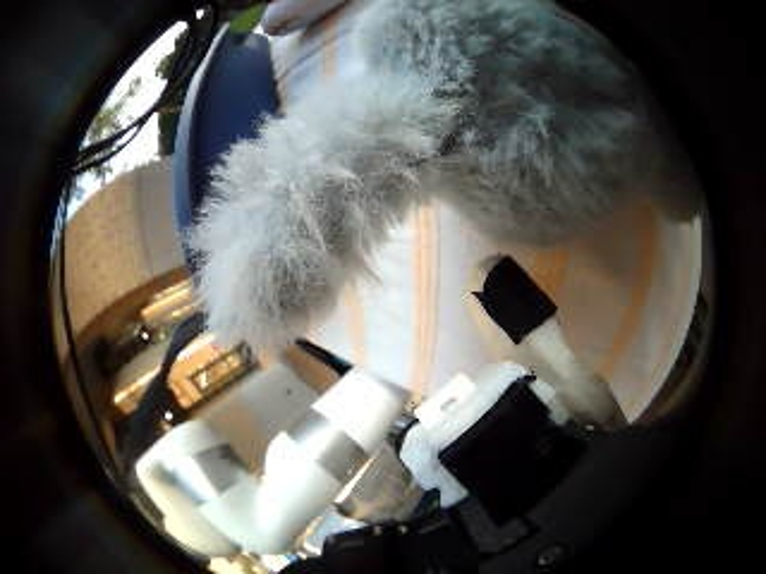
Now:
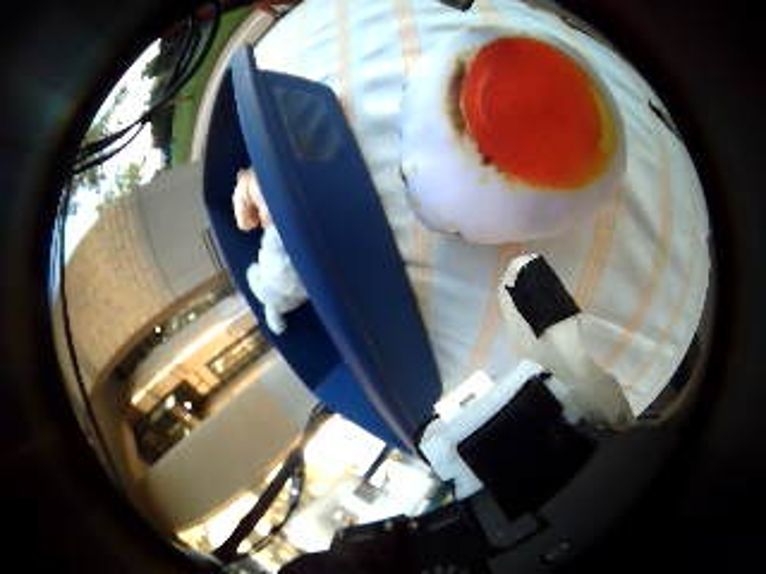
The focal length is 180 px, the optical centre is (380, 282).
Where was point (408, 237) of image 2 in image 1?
[275, 71]
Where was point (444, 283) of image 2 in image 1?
[290, 75]
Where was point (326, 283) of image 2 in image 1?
moved
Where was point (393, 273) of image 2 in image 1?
[254, 80]
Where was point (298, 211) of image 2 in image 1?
moved
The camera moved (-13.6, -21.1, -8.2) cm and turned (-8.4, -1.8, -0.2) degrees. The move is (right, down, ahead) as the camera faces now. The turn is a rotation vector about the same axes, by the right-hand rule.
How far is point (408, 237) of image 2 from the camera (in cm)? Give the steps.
In image 1: (275, 71)
Lens distortion: too large to triangulate
Depth by eye ≈ 14.6 cm
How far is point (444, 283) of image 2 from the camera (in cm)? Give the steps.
In image 1: (290, 75)
Lens distortion: too large to triangulate
Depth by eye ≈ 14.6 cm
